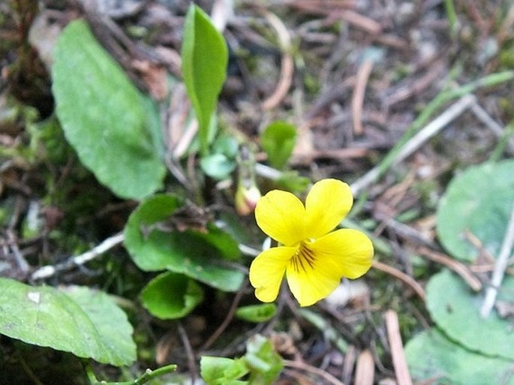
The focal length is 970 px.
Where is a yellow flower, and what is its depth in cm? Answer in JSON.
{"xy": [308, 244], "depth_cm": 10.7}
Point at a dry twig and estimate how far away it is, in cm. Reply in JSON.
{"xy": [79, 258], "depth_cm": 12.1}
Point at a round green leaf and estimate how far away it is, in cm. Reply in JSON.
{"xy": [104, 115], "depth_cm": 12.7}
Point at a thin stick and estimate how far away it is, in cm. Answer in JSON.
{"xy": [416, 141], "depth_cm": 14.3}
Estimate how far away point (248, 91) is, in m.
0.145
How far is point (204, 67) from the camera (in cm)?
12.3
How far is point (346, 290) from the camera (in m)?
0.128
